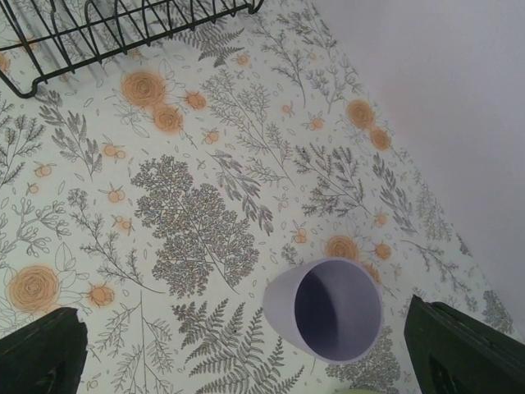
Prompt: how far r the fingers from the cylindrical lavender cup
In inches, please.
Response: I estimate 10.6 inches.

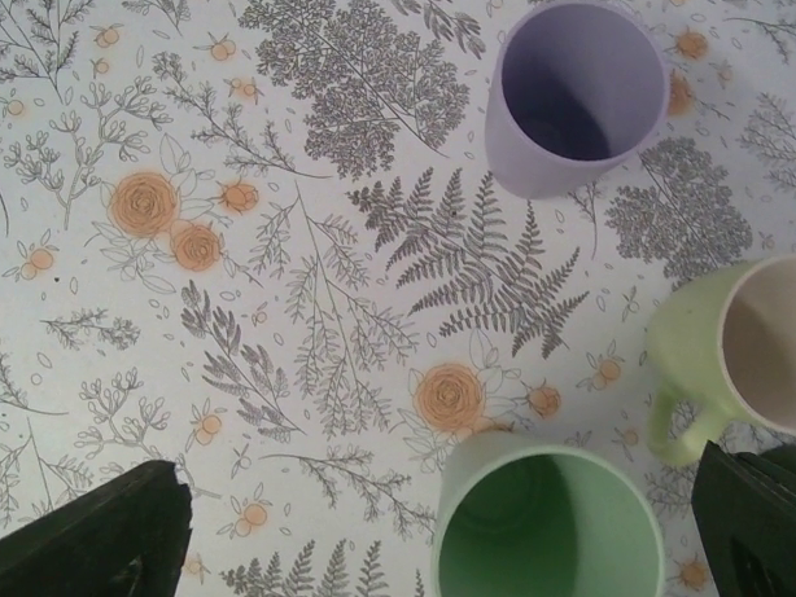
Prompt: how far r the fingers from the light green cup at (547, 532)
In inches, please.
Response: I estimate 8.7 inches.

